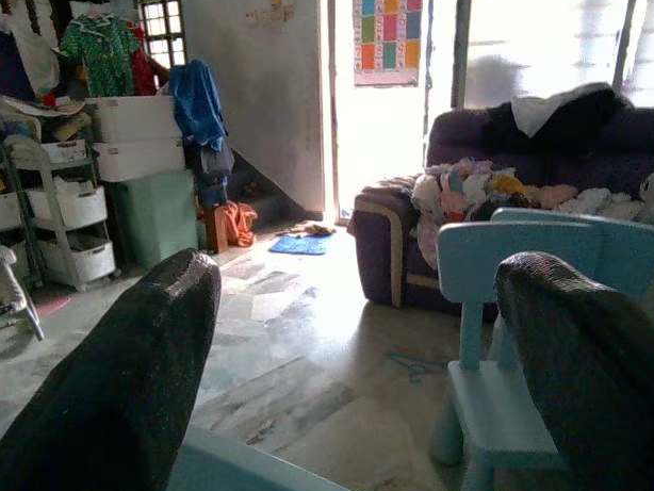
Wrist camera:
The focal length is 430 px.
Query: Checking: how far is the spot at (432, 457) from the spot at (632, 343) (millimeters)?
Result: 1297
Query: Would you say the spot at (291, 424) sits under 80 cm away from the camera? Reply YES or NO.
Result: NO
